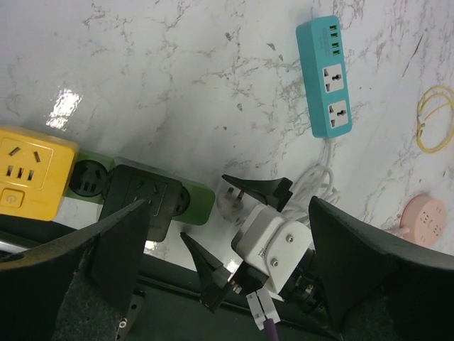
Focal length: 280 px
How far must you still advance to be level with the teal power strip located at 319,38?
277 millimetres forward.
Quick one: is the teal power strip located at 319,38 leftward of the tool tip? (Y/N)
N
